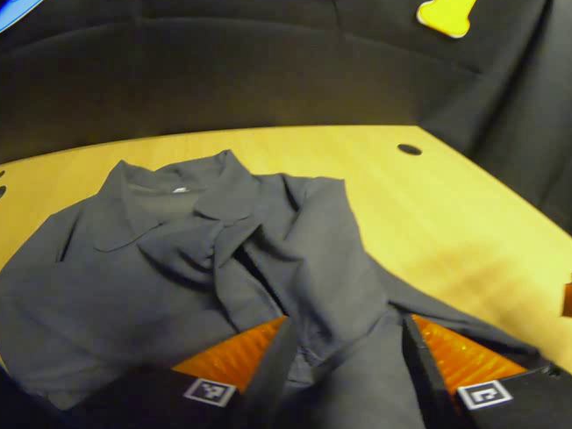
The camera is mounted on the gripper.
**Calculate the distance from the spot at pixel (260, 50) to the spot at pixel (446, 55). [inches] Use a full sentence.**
From the spot at pixel (260, 50) to the spot at pixel (446, 55) it is 15.2 in.

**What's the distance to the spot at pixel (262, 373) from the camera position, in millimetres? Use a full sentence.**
The camera sees the spot at pixel (262, 373) at a depth of 82 mm.

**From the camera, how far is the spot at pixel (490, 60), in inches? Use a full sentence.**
The spot at pixel (490, 60) is at a depth of 17.3 in.

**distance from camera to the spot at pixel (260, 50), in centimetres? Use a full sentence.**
The spot at pixel (260, 50) has a depth from the camera of 37.7 cm.

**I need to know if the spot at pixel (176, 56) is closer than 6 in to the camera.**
No.

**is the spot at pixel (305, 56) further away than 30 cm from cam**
Yes.

